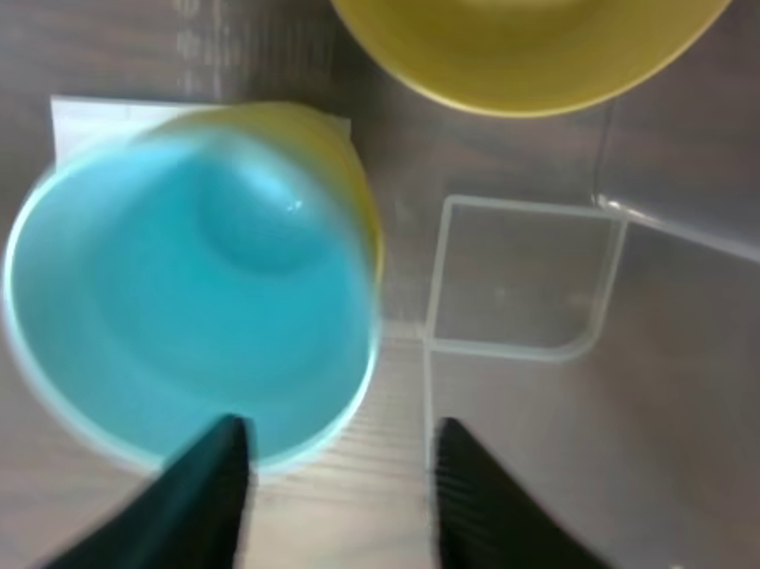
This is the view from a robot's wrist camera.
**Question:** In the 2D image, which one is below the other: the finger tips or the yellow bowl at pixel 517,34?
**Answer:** the finger tips

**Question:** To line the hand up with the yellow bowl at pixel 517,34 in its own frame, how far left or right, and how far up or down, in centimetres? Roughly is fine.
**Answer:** 6 right; 6 up

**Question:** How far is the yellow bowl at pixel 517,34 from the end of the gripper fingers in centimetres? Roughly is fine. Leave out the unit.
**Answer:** 16

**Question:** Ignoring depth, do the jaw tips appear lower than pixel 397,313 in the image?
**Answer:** yes

